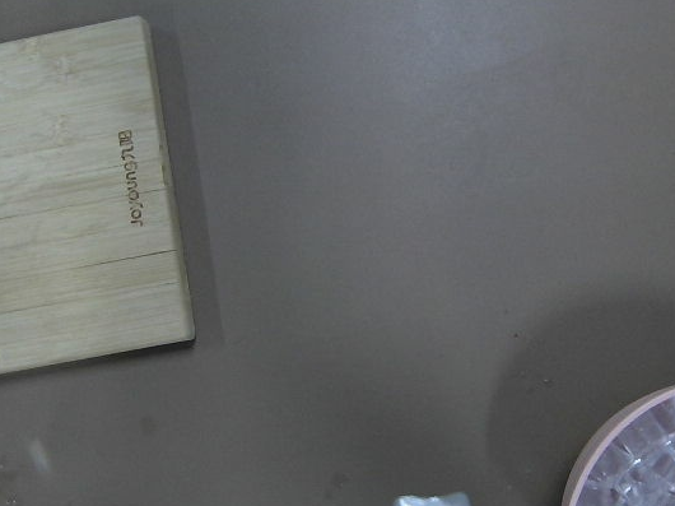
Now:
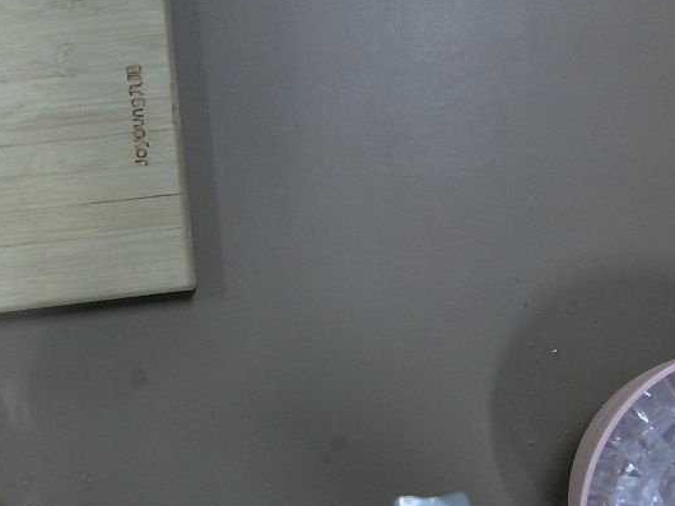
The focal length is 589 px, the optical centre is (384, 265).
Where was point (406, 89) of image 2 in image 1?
[386, 131]
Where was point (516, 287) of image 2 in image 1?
[505, 318]
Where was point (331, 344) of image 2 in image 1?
[327, 384]
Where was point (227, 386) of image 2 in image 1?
[230, 430]
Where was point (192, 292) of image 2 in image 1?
[192, 341]
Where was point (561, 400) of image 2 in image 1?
[556, 429]
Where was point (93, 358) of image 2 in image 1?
[106, 409]
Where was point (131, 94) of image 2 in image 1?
[124, 159]
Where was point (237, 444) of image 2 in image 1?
[243, 484]
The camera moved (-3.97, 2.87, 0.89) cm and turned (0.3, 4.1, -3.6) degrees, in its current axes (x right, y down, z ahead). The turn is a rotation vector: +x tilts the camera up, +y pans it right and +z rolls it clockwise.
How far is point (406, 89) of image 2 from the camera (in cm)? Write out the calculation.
Match in image 1: (386, 131)
Lens distortion: small
Corrected for the turn = (386, 131) rotated by (-0.3, -4.1, 3.6) degrees = (352, 133)
Shift in x = 352 - 406 = -54 px
Pixels from centre = 352 - 384 = -32 px
Depth = (focal length * move right - pixels from centre * move ahead) / shift = (589 * (-3.97) - (-32) * 0.89) / (-54) = (-2338.33 - (-28.48)) / (-54) = -2309.85 / (-54) = 42.8 cm
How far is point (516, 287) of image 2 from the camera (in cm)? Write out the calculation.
Match in image 1: (505, 318)
Lens distortion: small
Corrected for the turn = (505, 318) rotated by (-0.3, -4.1, 3.6) degrees = (458, 327)
Shift in x = 458 - 516 = -58 px
Pixels from centre = 458 - 384 = 74 px
Depth = (focal length * move right - pixels from centre * move ahead) / shift = (589 * (-3.97) - 74 * 0.89) / (-58) = (-2338.33 - 65.86) / (-58) = -2404.19 / (-58) = 41.5 cm
